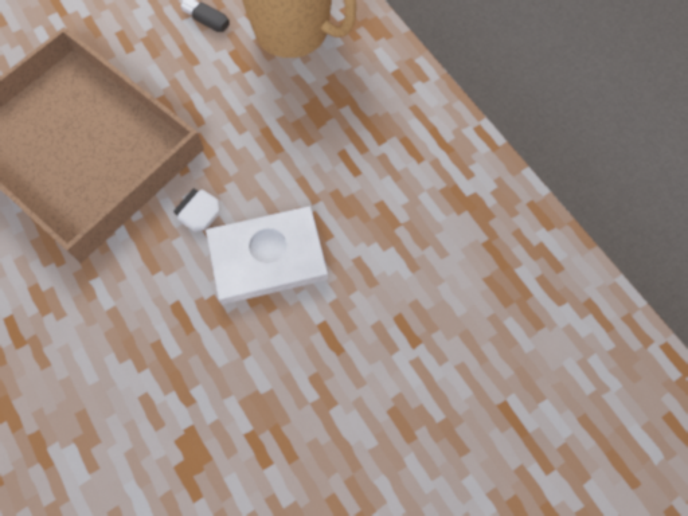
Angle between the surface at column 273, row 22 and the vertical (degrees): 5°
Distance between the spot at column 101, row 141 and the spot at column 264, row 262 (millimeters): 191 millimeters
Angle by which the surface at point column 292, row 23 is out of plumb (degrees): 4°
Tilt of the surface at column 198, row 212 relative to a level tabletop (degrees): 2°
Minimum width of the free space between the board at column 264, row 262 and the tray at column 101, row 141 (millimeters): 64 millimeters
